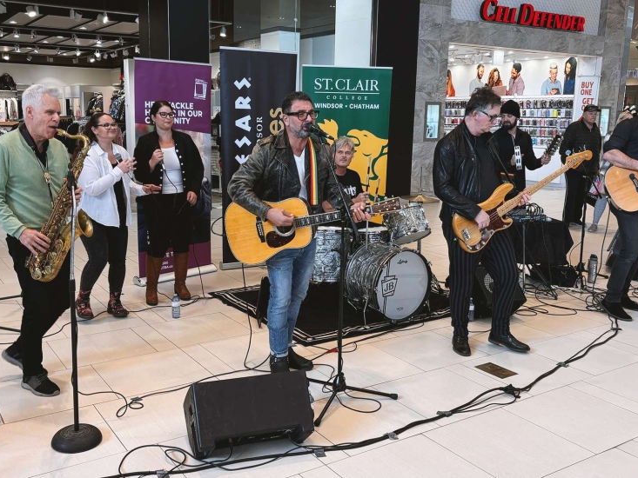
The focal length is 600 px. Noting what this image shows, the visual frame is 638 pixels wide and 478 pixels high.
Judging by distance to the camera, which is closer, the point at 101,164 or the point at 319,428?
the point at 319,428

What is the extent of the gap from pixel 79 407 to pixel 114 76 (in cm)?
1050

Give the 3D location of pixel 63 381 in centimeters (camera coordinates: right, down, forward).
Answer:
(-159, 89, 371)

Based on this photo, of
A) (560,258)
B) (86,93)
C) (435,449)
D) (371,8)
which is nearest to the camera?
(435,449)

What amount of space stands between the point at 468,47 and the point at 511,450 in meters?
10.7

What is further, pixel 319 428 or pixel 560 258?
pixel 560 258

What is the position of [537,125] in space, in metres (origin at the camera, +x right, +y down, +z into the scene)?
(5.37, -2.80, 14.96)

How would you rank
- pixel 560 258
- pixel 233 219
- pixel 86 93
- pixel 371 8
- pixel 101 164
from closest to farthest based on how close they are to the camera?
1. pixel 233 219
2. pixel 101 164
3. pixel 560 258
4. pixel 371 8
5. pixel 86 93

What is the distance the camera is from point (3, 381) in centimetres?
369

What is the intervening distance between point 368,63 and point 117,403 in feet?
24.5

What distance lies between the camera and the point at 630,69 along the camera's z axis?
48.1 feet

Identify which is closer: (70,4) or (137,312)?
(137,312)

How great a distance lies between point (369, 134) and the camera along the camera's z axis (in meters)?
6.55

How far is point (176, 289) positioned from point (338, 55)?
5.77 meters

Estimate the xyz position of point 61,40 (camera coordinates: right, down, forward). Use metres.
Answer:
(-4.79, -3.70, 11.11)

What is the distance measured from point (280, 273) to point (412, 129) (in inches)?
290

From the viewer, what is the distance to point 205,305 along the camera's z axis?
17.7 feet

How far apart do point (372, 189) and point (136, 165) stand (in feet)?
8.42

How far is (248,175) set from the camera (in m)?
3.45

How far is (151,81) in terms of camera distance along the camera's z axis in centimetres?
553

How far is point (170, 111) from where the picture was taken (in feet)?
16.7

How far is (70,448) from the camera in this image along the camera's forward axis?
9.52 feet

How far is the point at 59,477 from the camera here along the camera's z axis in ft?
8.83
